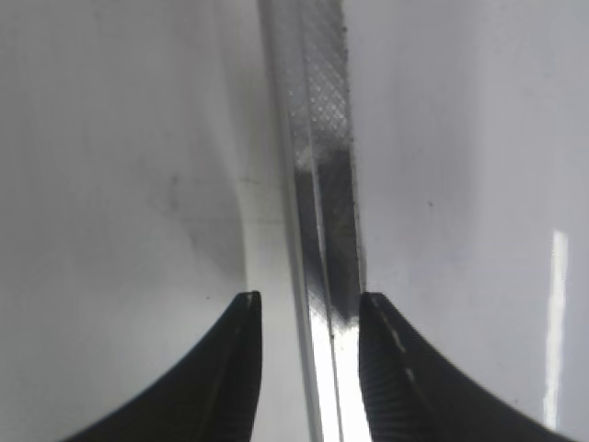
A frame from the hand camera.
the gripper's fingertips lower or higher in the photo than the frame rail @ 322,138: lower
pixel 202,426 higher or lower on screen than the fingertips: lower
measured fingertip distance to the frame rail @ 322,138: 0.050 meters
